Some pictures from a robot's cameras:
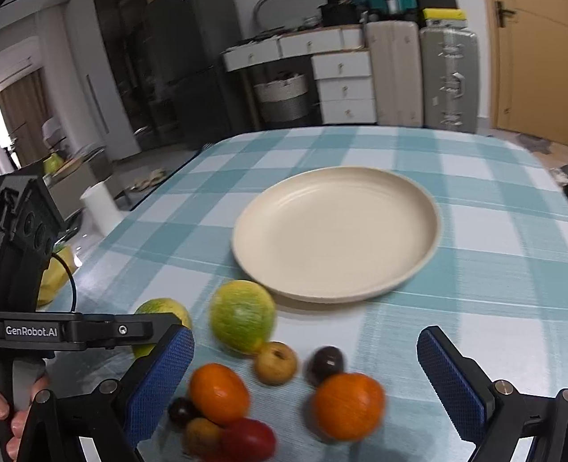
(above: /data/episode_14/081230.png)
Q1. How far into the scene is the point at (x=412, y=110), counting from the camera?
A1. Approximately 144.9 centimeters.

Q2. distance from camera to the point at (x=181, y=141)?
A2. Approximately 252.0 centimeters.

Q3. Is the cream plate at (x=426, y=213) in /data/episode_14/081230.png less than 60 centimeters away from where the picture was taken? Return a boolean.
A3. True

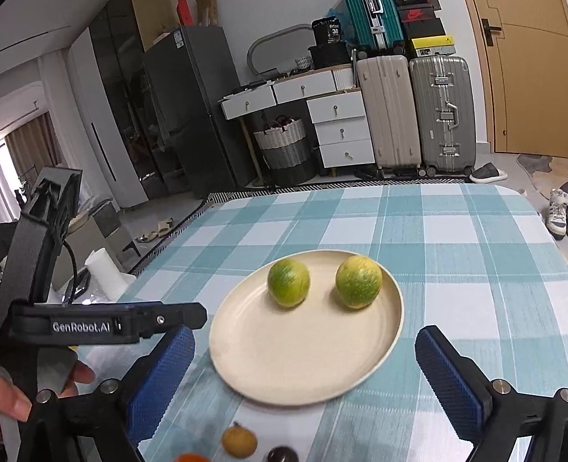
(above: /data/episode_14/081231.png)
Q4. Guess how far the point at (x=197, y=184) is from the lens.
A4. Approximately 234.5 centimeters.

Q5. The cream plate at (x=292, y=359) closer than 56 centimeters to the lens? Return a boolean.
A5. True

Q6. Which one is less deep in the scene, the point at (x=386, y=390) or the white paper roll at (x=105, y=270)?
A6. The point at (x=386, y=390).

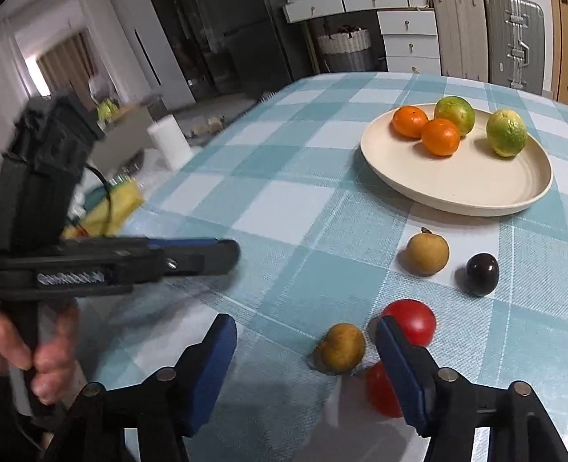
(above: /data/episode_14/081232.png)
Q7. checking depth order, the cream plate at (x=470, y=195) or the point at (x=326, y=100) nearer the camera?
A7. The cream plate at (x=470, y=195).

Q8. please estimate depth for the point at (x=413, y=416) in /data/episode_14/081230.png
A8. Approximately 12.9 centimeters.

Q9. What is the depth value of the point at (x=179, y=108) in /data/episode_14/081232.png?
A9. Approximately 294.6 centimeters.

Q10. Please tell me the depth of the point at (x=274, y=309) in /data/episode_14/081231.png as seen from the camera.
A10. Approximately 31.1 centimeters.

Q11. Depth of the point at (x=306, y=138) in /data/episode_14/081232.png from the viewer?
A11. Approximately 35.7 centimeters.

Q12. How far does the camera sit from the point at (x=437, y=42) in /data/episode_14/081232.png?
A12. Approximately 114.6 centimeters.

